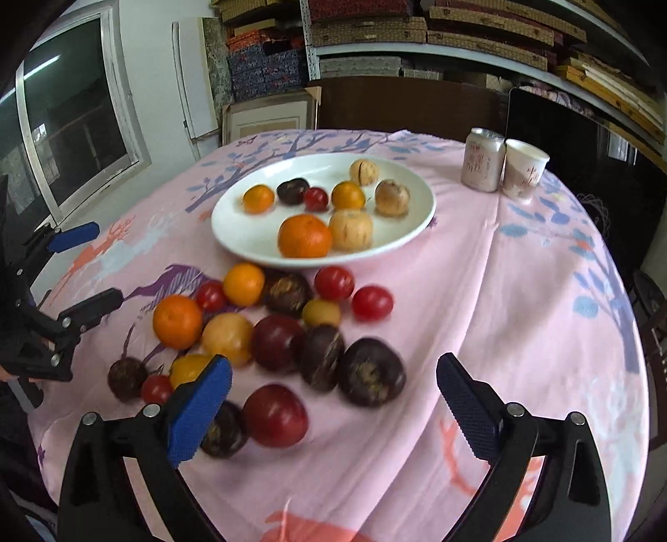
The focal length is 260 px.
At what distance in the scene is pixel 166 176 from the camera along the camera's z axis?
1117 mm

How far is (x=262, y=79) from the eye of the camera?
3.604 ft

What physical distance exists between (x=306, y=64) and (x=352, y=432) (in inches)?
58.71

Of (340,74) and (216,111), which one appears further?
(216,111)

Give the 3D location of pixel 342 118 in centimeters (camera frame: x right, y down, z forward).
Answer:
(3.4, -79.1, 104.1)

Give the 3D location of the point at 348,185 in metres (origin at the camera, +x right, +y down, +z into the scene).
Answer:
(0.015, -0.108, 0.269)

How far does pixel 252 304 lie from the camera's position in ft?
0.68

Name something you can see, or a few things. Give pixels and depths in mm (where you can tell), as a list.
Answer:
- paper cup [523,173]: 265 mm
- white plate [234,238]
- pink can [482,159]: 293 mm

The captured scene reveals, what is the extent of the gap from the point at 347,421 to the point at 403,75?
128.2 centimetres

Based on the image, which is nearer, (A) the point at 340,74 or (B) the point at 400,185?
(B) the point at 400,185

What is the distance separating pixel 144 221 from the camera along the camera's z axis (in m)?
0.36

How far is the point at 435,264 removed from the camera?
229mm

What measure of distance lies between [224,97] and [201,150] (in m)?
0.39

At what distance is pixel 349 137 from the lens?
0.51 metres

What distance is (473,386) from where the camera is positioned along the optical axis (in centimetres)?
7.8

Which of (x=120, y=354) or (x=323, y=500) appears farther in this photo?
(x=120, y=354)

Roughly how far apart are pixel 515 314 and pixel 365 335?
13.0 centimetres

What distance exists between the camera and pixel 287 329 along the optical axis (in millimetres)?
161
